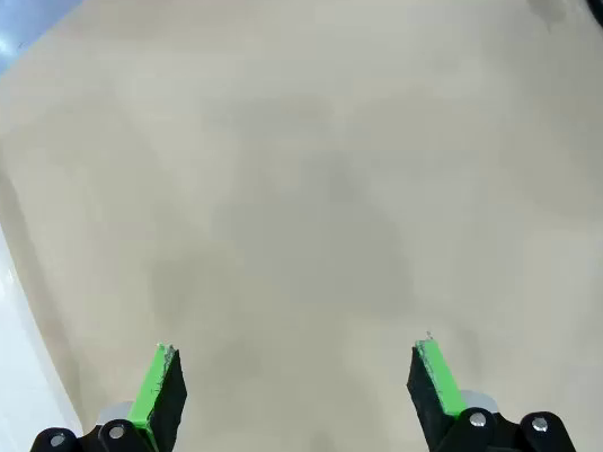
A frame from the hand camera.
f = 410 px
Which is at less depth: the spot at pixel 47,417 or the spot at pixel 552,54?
the spot at pixel 47,417
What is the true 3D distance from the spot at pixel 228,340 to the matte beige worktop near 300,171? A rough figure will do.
114mm
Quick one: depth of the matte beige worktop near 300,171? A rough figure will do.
254mm
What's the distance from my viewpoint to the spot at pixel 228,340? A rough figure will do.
241mm
